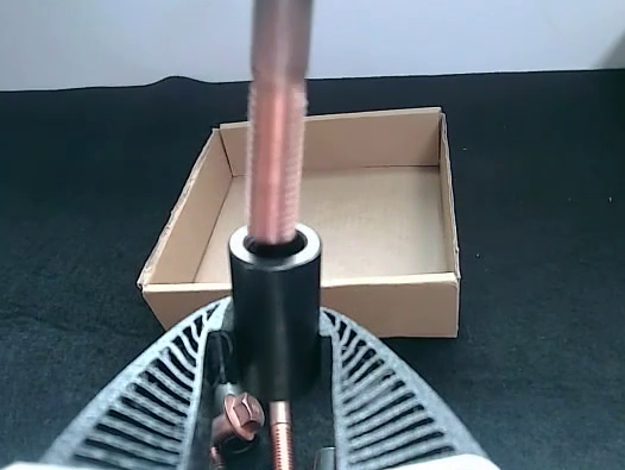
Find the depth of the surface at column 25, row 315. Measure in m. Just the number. 0.334
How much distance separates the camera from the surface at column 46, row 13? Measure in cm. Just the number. 50.5
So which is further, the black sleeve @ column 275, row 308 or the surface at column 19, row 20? surface at column 19, row 20
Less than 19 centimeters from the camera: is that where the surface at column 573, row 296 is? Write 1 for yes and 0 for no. 0
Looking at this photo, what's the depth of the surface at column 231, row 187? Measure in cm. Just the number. 38.3
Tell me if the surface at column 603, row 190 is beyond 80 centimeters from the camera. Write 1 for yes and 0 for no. 0
